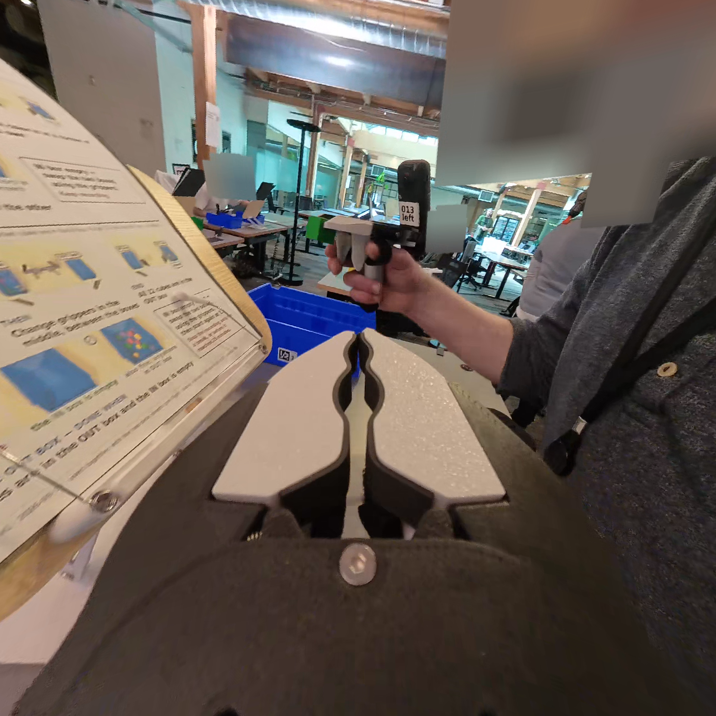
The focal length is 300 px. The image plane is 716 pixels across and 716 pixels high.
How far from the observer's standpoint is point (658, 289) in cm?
25.6

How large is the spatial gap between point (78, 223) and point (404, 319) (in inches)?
75.61

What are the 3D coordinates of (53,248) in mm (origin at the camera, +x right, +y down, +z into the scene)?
(-208, -75, 206)

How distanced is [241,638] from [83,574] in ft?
1.140

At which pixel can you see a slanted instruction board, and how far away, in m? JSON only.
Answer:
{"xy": [96, 290], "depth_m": 0.218}

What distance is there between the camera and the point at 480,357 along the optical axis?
1.505 ft

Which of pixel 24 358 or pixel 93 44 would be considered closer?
pixel 24 358

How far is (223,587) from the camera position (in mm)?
46

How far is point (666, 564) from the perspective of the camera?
0.205m

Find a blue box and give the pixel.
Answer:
[310, 322]

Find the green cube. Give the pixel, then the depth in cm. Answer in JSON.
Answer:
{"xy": [316, 234], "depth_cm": 34.4}

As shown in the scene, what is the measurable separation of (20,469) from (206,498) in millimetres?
159

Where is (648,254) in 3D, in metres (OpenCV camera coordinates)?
(0.274, -0.098, 0.283)

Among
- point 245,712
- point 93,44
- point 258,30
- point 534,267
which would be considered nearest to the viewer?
point 245,712

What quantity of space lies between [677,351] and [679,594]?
168 millimetres

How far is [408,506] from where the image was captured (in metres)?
0.068

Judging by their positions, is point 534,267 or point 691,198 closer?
point 691,198

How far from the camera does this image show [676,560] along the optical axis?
0.201m

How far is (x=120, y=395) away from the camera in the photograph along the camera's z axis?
0.199 metres

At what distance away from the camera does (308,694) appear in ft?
0.122
